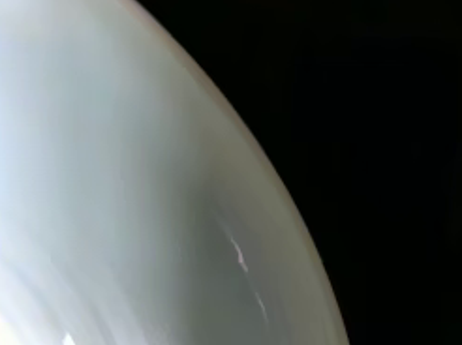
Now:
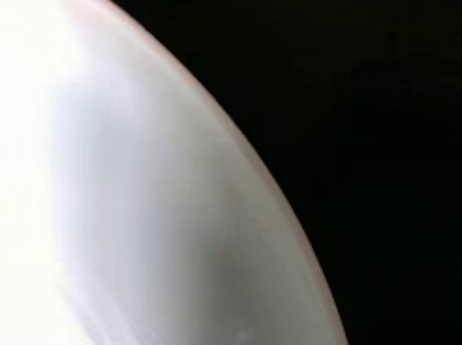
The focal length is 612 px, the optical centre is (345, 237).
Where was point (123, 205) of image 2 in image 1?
out of view
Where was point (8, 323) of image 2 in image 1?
out of view
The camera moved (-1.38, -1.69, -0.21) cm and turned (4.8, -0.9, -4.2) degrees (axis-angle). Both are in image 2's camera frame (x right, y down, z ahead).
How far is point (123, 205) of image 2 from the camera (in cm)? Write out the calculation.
Same point in image 1: out of view, so can't triangulate
Estimated depth ~ 9.5 cm
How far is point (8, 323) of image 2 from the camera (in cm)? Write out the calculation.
Same point in image 1: out of view, so can't triangulate
Estimated depth ~ 9.9 cm
